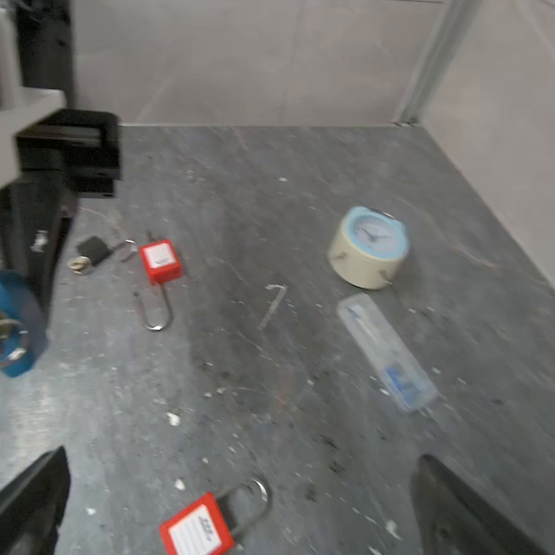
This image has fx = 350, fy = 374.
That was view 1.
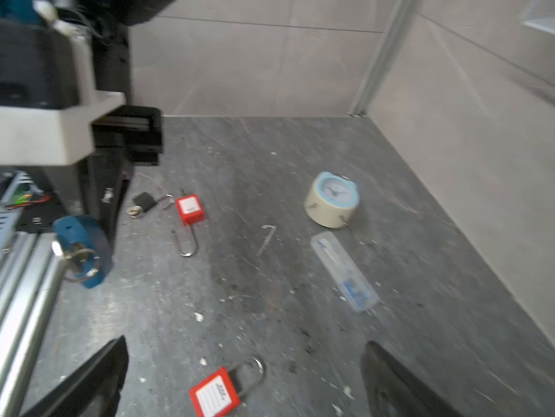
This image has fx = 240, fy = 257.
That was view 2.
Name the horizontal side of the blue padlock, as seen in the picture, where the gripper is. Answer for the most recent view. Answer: right
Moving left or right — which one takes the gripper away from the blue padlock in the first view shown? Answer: right
